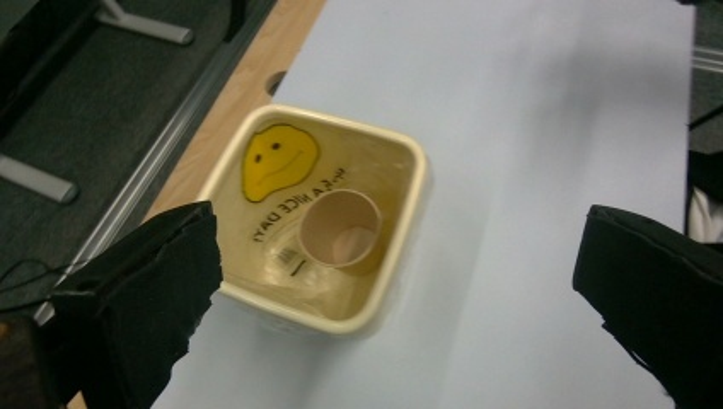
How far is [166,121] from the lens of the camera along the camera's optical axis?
1393 mm

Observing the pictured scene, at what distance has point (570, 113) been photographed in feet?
1.477

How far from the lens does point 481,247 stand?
1.295 ft

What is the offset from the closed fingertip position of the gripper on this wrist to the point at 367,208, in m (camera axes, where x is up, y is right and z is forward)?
(0.004, -0.004, 0.245)

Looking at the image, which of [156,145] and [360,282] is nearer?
[360,282]

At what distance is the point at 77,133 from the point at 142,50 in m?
0.444

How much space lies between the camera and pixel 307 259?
0.398 m

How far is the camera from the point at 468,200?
41.9 cm

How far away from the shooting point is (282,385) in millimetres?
361

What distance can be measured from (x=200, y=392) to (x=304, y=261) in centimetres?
16.5

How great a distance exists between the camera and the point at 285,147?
0.346 meters

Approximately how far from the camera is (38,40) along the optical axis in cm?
168.0

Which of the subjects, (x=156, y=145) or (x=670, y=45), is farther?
(x=156, y=145)

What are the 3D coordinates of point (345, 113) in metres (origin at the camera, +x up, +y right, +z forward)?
(0.121, -0.022, 0.490)

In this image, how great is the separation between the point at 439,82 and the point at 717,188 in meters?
0.342

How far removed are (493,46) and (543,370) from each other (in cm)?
40.7

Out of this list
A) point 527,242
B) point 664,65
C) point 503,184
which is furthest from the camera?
point 664,65

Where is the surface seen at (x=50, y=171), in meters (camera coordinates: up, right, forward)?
(0.126, -1.157, 1.364)

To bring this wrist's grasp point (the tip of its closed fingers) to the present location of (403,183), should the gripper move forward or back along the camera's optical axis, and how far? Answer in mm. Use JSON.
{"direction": "forward", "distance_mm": 218}

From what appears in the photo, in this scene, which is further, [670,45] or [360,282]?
[670,45]

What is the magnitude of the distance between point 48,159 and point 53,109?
24.6 cm

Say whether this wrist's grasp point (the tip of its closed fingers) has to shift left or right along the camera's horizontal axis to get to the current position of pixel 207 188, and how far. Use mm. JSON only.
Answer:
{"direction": "left", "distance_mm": 130}

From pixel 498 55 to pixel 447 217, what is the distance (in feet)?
0.821

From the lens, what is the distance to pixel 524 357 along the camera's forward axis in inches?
13.67

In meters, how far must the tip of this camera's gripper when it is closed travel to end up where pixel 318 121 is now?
0.213

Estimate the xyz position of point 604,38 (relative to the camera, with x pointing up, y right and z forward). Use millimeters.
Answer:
(223, 324, 490)

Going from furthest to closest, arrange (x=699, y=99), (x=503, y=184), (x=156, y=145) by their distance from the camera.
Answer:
1. (x=156, y=145)
2. (x=699, y=99)
3. (x=503, y=184)
